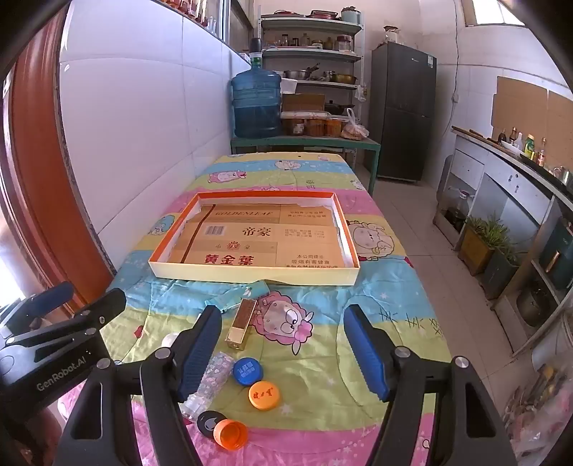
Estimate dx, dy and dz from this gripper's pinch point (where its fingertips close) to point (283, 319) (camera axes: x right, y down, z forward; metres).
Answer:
(-0.001, 0.047, 0.126)

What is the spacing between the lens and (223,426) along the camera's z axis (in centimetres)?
13.7

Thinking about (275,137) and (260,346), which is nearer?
(260,346)

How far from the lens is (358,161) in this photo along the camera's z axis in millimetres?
2372

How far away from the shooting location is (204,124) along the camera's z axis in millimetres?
684

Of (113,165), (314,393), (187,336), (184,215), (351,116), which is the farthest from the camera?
(351,116)

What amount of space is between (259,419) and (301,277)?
182mm

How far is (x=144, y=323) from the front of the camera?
239 millimetres

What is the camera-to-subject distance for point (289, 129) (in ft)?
3.58

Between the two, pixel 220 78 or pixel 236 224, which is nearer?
pixel 236 224

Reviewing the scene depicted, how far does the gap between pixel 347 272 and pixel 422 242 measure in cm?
128.7

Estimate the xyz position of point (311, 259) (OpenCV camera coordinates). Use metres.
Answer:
(0.042, 0.014, 0.336)

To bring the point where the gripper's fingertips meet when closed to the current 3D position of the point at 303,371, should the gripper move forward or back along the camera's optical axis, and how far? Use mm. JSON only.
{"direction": "forward", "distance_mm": 74}

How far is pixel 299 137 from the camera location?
41.66 inches

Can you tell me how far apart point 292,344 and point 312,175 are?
1.690ft

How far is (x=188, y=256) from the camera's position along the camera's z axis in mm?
339

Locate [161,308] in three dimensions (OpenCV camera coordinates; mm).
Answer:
(-167, 80, 260)

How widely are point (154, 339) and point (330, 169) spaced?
667 millimetres

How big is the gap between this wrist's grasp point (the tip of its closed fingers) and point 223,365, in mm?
116

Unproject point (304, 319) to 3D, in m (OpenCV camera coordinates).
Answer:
(0.025, 0.082, 0.254)

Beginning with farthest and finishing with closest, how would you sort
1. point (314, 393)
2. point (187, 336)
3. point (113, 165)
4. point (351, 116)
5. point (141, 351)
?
point (351, 116) > point (113, 165) > point (141, 351) > point (314, 393) > point (187, 336)

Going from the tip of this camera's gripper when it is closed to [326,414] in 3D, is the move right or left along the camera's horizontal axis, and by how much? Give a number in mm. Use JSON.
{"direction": "right", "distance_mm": 39}

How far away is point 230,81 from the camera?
90.0 cm

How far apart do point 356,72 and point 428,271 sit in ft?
6.78

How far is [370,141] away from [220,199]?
1033mm

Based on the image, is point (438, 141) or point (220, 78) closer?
point (220, 78)

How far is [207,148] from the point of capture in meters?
0.74
